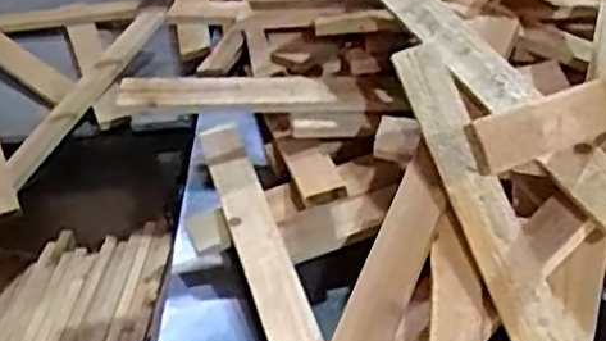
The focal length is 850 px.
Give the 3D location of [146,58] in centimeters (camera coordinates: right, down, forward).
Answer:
(-26.9, -19.3, 147.3)

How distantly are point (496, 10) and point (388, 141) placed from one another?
21.2 cm

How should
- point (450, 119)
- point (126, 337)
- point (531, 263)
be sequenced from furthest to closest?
point (126, 337), point (450, 119), point (531, 263)

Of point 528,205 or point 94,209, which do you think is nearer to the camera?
point 528,205

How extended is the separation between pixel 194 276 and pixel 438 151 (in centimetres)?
31.4

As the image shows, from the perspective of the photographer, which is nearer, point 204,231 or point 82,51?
point 204,231

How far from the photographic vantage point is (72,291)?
1.116m

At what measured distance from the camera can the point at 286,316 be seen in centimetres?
81.2

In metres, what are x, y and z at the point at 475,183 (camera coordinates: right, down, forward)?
(0.155, 0.012, 0.755)

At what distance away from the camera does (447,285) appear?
74.8 cm

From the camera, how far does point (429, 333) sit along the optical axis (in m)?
0.743

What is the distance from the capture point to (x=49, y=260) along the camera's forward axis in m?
1.178

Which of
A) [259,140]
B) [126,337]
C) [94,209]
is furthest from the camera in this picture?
[94,209]

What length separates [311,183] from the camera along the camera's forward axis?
2.929ft

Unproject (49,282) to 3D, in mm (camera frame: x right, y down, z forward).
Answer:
(-332, 147, 1127)

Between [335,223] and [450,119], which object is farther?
[335,223]

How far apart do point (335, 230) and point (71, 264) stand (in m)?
0.434

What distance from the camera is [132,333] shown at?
3.435ft

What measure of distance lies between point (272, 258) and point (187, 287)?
11.6 cm

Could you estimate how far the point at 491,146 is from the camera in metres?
0.657

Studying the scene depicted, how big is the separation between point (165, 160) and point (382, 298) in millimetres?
576

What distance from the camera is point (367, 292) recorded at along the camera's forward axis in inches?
30.55

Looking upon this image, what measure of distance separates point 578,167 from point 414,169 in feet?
0.519
